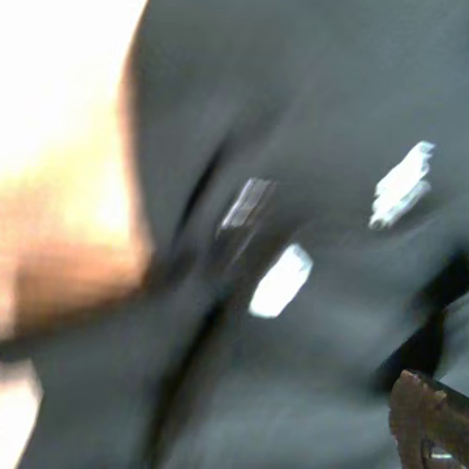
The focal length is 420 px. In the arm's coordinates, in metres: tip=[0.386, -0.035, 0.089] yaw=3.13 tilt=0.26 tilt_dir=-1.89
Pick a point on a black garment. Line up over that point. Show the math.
Black garment: pixel (295, 90)
Where the gripper would land: (175, 265)
Gap right in the picture ≈ 0.050 m
Gap up in the picture ≈ 0.076 m
Picture right, in the arm's axes = (cos(yaw), sin(yaw)) = (cos(3.13), sin(3.13)) = (-1.000, 0.012)
Picture up, in the arm's axes = (-sin(yaw), cos(yaw)) = (-0.012, -1.000)
Move = gap right × picture right + gap up × picture up = 0.050 × (-1.000, 0.012) + 0.076 × (-0.012, -1.000) = (-0.051, -0.075) m
Target = tip + move = (0.386, -0.035) + (-0.051, -0.075) = (0.335, -0.110) m
Length of the move = √((-0.051)² + (-0.075)²) = 0.091 m
Lined up to begin with (within 0.02 m)? 0.091 ≥ 0.02, so no
